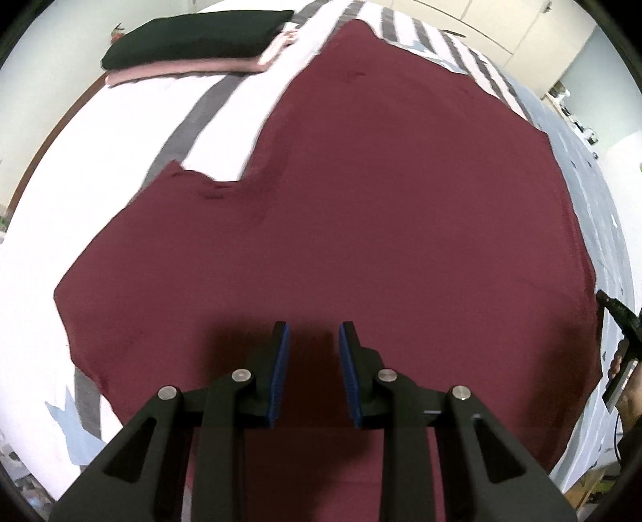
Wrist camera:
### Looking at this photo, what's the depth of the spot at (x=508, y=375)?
Approx. 5.7 inches.

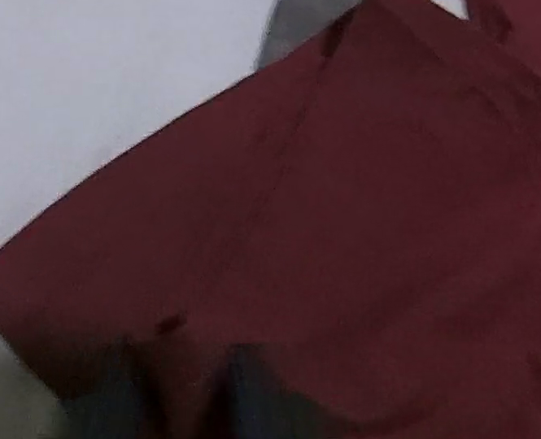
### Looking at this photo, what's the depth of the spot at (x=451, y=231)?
Approx. 6.2 inches.

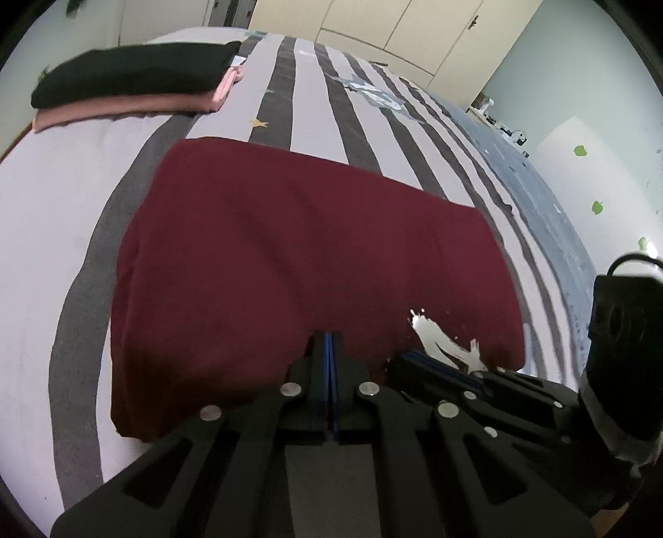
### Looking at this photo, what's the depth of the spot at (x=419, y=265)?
Approx. 6.4 inches.

